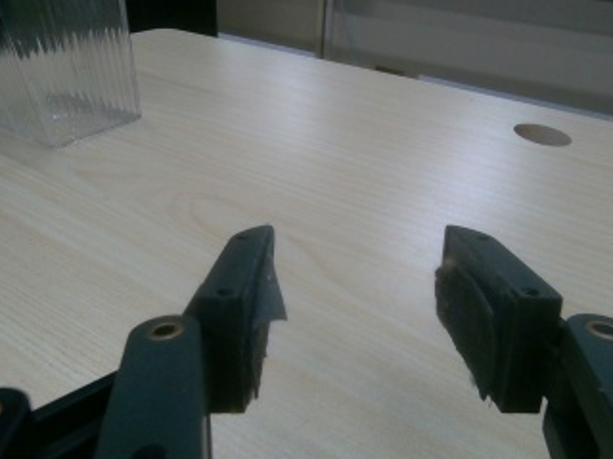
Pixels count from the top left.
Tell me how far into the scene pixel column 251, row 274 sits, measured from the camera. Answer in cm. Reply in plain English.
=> In this image, the depth of pixel column 251, row 274 is roughly 7.9 centimeters.
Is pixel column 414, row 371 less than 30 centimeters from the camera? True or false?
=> True
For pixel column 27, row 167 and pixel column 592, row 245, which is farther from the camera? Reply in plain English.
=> For pixel column 27, row 167 versus pixel column 592, row 245, the deeper object is pixel column 27, row 167.
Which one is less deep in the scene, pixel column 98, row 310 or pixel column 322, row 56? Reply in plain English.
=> The nearer to the camera, of pixel column 98, row 310 and pixel column 322, row 56, is pixel column 98, row 310.
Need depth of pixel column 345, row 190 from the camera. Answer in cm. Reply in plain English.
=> Seen from the camera, pixel column 345, row 190 lies at a depth of 27.7 centimeters.
